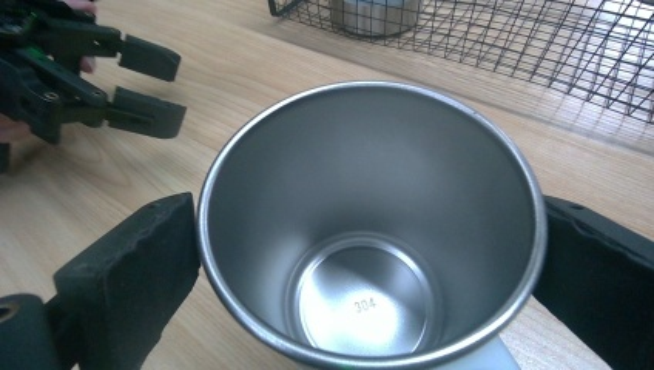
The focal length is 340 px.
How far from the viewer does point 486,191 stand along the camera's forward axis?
93 mm

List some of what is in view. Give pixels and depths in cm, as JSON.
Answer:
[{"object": "steel cup", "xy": [370, 224], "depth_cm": 13.0}]

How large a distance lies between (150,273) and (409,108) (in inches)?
3.16

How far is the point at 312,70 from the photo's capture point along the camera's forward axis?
28.8 cm

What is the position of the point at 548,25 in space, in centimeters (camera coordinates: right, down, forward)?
(19.7, -14.1, 29.5)

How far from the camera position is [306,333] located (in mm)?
109

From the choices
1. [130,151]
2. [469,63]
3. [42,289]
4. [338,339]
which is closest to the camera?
[338,339]

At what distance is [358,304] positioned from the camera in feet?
0.38

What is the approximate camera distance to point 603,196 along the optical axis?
0.624ft

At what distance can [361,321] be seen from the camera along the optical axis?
0.366ft

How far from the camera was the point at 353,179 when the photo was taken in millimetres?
120

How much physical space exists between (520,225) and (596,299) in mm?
21

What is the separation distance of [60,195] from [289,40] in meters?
0.23

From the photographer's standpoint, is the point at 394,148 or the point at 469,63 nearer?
the point at 394,148

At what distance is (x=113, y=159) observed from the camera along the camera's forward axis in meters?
0.25

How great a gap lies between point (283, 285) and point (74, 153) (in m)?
0.23

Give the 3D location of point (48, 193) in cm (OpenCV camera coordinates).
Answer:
(-19.4, 0.6, 23.2)

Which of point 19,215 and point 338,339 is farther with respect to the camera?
point 19,215
